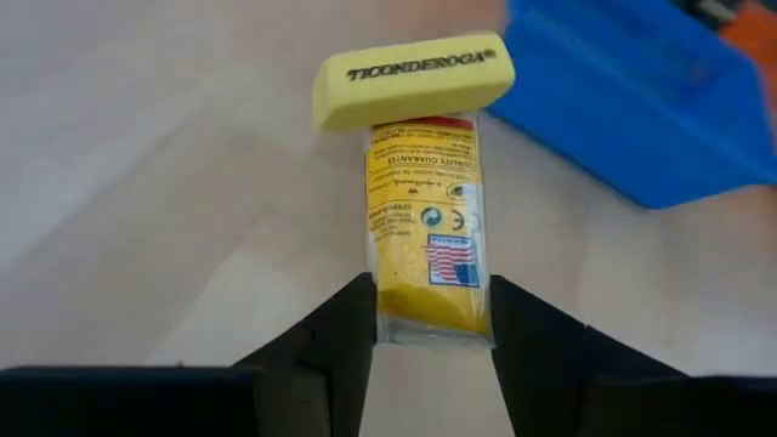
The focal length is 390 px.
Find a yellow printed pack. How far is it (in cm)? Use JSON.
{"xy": [421, 157], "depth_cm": 11.8}
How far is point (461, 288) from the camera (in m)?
0.106
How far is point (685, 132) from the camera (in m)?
0.177
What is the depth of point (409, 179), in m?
0.116
